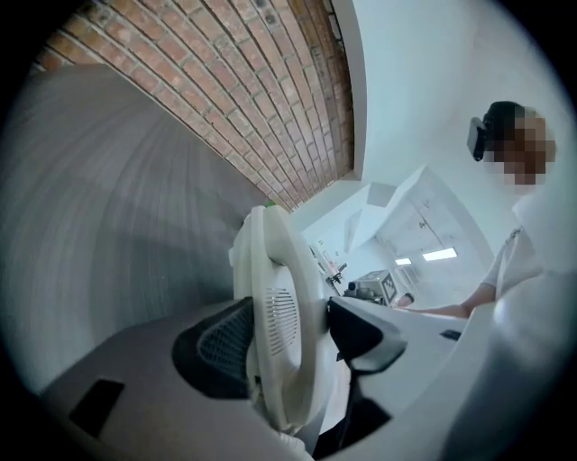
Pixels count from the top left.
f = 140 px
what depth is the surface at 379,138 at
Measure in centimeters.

Approximately 64.2 centimeters

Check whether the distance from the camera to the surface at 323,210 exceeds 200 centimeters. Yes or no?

No

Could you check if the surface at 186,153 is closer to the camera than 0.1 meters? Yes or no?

No

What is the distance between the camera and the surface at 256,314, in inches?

Approximately 3.9 inches

